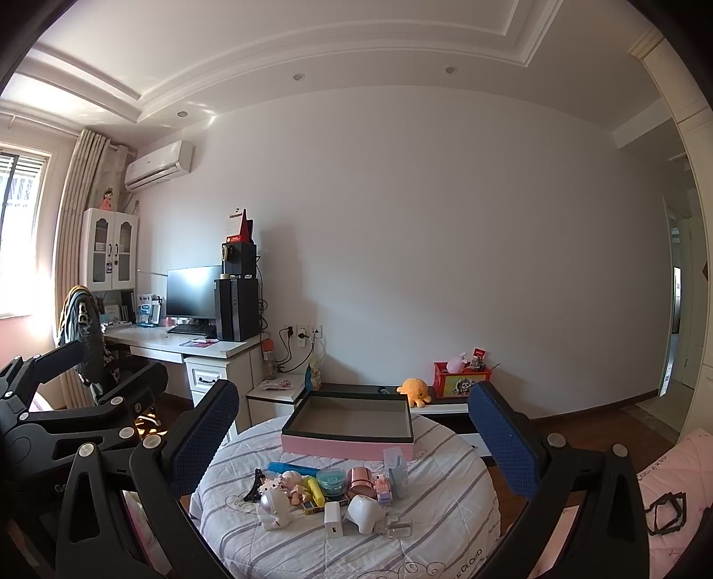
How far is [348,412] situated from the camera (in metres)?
0.73

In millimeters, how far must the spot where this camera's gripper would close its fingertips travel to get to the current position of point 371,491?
375

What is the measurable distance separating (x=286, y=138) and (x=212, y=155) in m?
0.68

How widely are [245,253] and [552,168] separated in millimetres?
2301

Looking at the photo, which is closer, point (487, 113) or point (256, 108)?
point (487, 113)

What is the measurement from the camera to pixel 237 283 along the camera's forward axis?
1.47 meters

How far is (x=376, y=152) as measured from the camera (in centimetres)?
166.1

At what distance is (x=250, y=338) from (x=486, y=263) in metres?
1.58

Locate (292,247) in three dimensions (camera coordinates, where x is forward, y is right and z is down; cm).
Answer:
(176.8, -39.4, -38.2)

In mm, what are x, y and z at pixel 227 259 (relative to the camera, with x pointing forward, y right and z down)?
(1510, -738, -275)

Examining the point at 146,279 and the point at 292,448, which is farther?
the point at 146,279

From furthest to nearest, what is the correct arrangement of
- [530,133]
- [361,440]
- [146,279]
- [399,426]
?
[146,279]
[530,133]
[399,426]
[361,440]

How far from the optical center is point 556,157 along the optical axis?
57.62 inches

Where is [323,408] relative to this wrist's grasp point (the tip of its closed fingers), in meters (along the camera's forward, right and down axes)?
(0.616, -0.080, 0.258)

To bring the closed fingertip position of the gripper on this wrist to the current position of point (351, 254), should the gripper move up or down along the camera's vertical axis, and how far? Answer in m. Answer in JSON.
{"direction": "up", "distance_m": 0.356}

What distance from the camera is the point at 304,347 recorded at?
1.77 metres

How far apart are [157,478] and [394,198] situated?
5.933 ft

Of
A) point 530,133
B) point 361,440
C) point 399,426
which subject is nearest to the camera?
point 361,440

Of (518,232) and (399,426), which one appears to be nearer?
(399,426)

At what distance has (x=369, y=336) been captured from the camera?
5.694ft

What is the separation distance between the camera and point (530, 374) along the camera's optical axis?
5.268 ft

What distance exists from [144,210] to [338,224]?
194.0 centimetres

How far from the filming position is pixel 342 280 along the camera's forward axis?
1.74 metres

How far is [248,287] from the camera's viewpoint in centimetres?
159.3

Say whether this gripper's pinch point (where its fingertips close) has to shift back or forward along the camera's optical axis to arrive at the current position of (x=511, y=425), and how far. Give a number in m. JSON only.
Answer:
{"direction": "back", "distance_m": 0.052}

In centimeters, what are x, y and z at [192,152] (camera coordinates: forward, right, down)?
(183.5, -139.4, -133.6)

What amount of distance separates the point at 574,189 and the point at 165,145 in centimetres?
365.6
